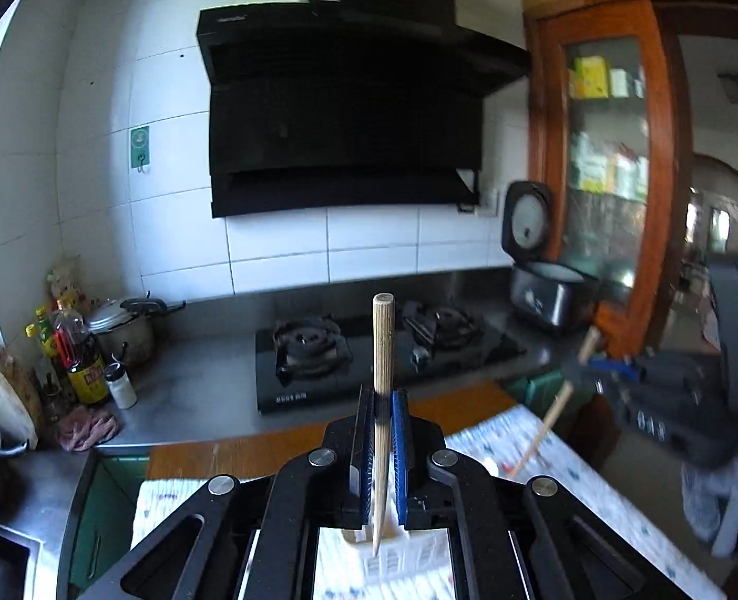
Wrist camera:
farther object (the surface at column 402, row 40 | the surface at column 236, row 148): The surface at column 236, row 148
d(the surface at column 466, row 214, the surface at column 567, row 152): 51.1 centimetres
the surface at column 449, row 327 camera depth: 95.0 centimetres
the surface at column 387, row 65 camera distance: 73.2 centimetres
